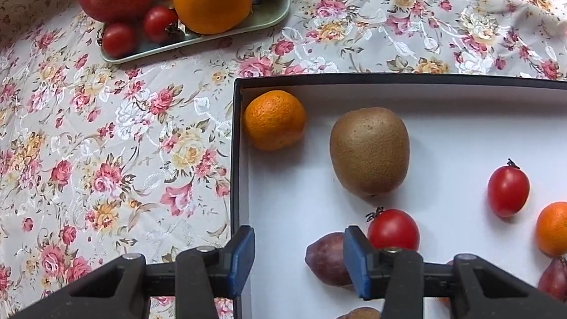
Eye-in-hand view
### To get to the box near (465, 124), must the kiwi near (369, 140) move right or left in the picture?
right

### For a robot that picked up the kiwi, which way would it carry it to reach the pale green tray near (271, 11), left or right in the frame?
left

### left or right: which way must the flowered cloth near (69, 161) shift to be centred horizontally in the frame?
right

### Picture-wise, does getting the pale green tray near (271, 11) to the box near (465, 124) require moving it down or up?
down

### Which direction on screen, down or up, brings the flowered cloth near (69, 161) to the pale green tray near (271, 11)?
up

